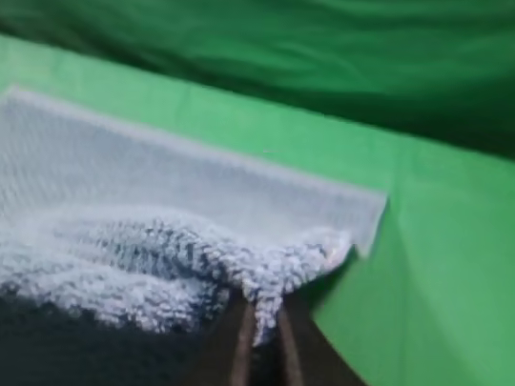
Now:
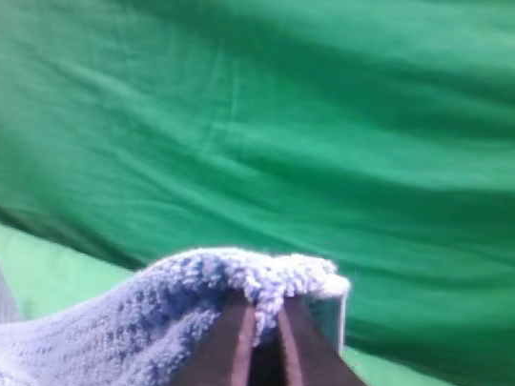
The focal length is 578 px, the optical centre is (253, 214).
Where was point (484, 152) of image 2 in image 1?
out of view
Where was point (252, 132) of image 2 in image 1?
out of view
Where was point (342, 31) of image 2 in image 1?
out of view
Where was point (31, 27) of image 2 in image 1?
out of view
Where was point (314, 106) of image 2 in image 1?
out of view
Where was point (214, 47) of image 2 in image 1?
out of view
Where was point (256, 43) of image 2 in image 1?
out of view
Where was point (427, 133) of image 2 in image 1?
out of view
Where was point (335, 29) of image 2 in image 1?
out of view
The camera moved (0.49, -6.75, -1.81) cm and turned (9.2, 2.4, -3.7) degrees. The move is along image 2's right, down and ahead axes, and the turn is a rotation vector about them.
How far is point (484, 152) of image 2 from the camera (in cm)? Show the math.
In image 1: out of view, so can't triangulate
Estimated depth ~ 45.3 cm
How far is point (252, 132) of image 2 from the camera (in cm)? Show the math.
In image 1: out of view, so can't triangulate
Estimated depth ~ 53.0 cm
